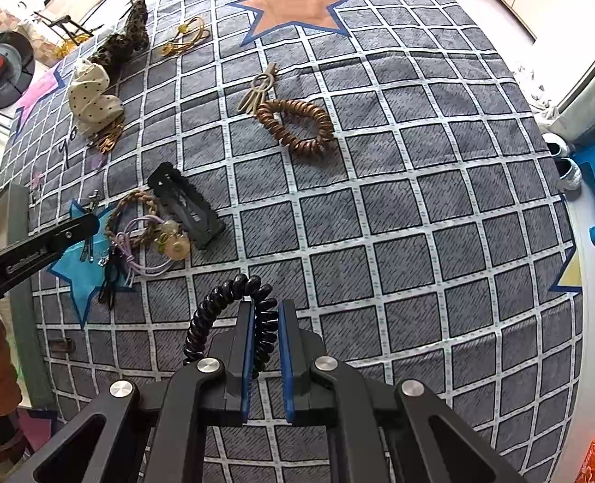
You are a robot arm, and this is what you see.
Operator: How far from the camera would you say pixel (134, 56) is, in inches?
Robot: 10.1 inches
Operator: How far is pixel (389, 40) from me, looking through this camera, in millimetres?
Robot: 205 millimetres
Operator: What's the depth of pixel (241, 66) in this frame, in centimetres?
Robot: 22.3 centimetres
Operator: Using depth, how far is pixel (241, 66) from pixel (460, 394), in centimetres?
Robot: 32.5 centimetres
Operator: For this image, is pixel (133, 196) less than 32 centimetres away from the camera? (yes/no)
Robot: yes
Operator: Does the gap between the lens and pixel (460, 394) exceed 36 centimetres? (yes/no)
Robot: no
